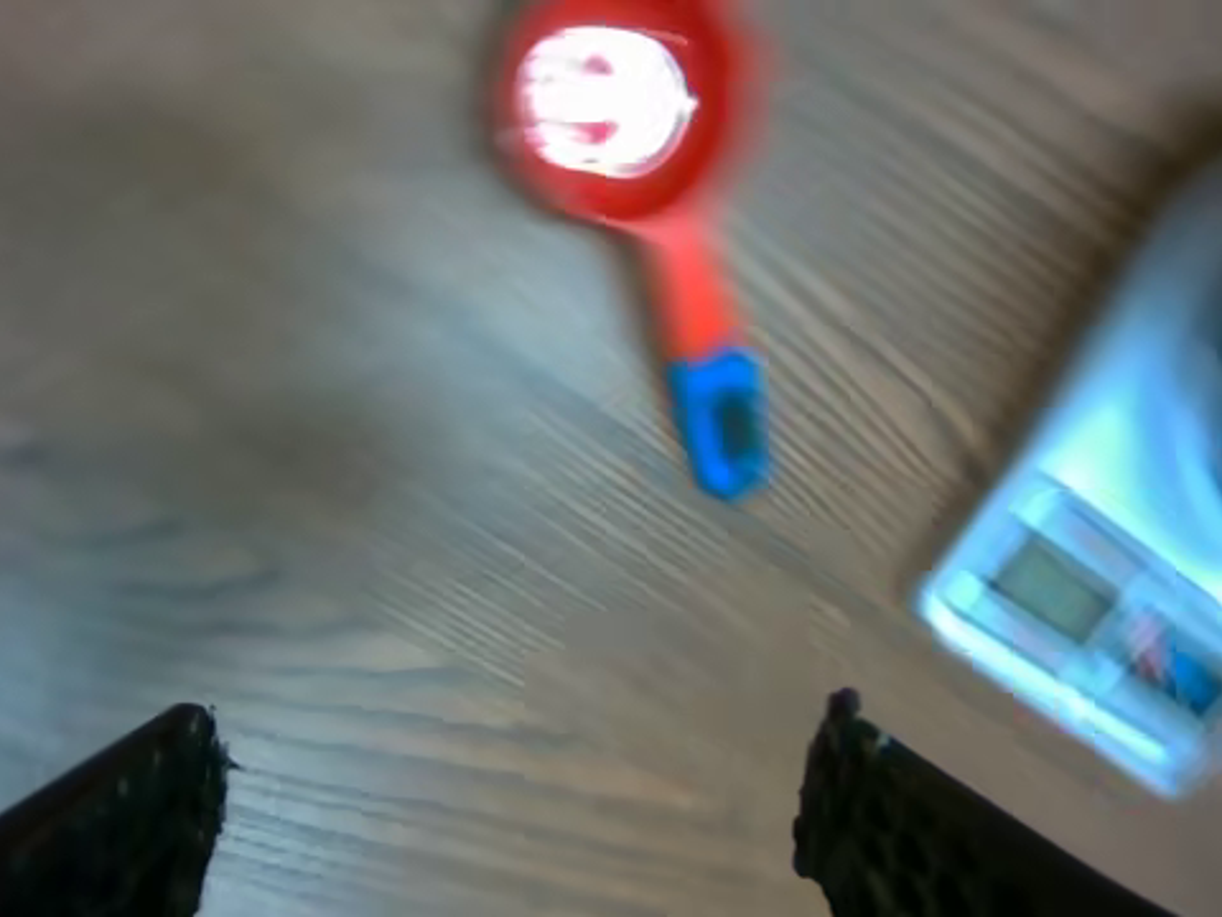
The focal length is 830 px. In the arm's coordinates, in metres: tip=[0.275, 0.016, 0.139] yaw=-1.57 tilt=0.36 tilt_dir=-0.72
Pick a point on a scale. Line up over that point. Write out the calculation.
Scale: pixel (1116, 597)
Going straight down, the gripper lands at: (399, 480)
Error right in the image: about 0.246 m
Error up in the image: about -0.047 m
Image right, in the arm's axes = (cos(yaw), sin(yaw)) = (cos(-1.57), sin(-1.57)) = (0.001, -1.000)
Image up, in the arm's axes = (-sin(yaw), cos(yaw)) = (1.000, 0.001)
Move = error right * image right + error up * image up = 0.246 * (0.001, -1.000) + (-0.047) * (1.000, 0.001) = (-0.047, -0.246) m
Target = tip + move = (0.275, 0.016) + (-0.047, -0.246) = (0.228, -0.230) m
Length of the move = sqrt((-0.047)^2 + (-0.246)^2) = 0.250 m
Lined up already (within 0.02 m)? 0.250 >= 0.02, so no
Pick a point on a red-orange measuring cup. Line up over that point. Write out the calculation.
Red-orange measuring cup: pixel (622, 92)
Going straight down, the gripper lands at: (399, 480)
Error right in the image: about 0.059 m
Error up in the image: about 0.106 m
Image right, in the arm's axes = (cos(yaw), sin(yaw)) = (cos(-1.57), sin(-1.57)) = (0.001, -1.000)
Image up, in the arm's axes = (-sin(yaw), cos(yaw)) = (1.000, 0.001)
Move = error right * image right + error up * image up = 0.059 * (0.001, -1.000) + 0.106 * (1.000, 0.001) = (0.106, -0.059) m
Target = tip + move = (0.275, 0.016) + (0.106, -0.059) = (0.381, -0.043) m
Length of the move = sqrt(0.106^2 + (-0.059)^2) = 0.121 m
Lined up already (within 0.02 m)? 0.121 >= 0.02, so no
